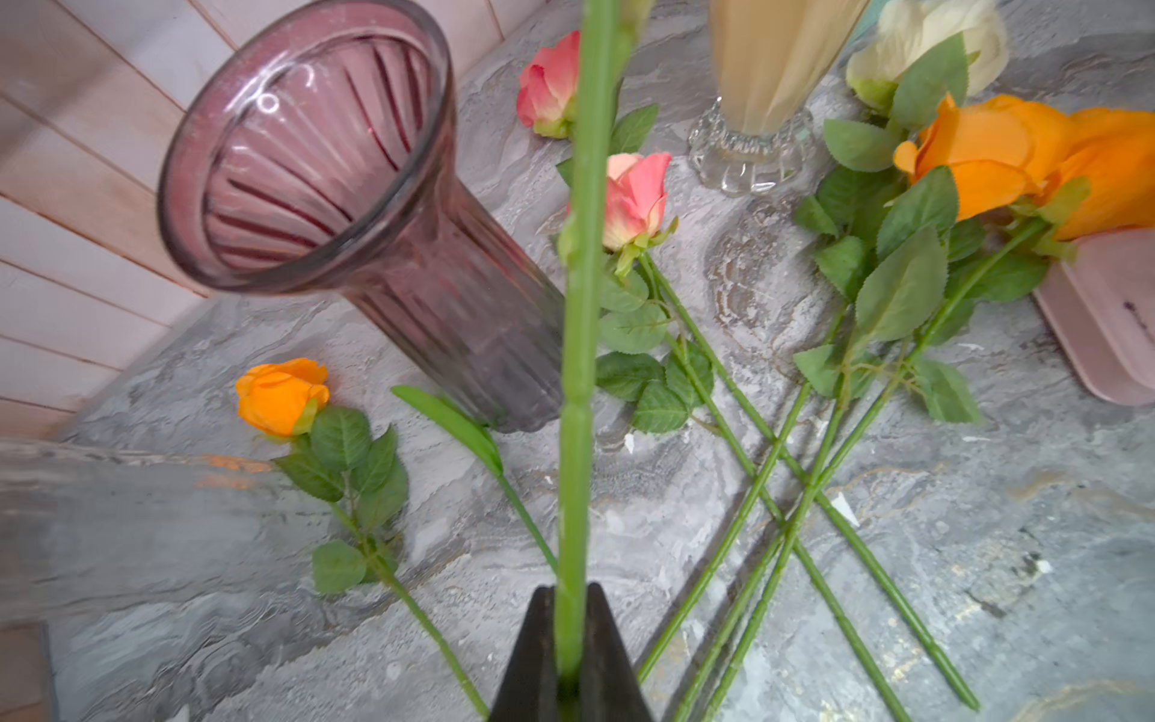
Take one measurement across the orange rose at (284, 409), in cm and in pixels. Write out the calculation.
True span ≈ 5.2 cm
Edge pixels: (279, 364), (287, 436)
Span in the image = √((287 - 279)² + (436 - 364)²) = 72 px
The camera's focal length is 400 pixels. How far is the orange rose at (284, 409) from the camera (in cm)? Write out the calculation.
Distance from the camera = focal length × true span / span in the image = 400 × 5.2 / 72 = 28.9 cm
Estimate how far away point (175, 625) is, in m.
0.319
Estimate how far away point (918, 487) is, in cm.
23.5
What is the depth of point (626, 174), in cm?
25.5
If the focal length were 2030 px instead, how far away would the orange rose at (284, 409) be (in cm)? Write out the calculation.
Distance from the camera = focal length × true span / span in the image = 2030 × 5.2 / 72 = 146.6 cm
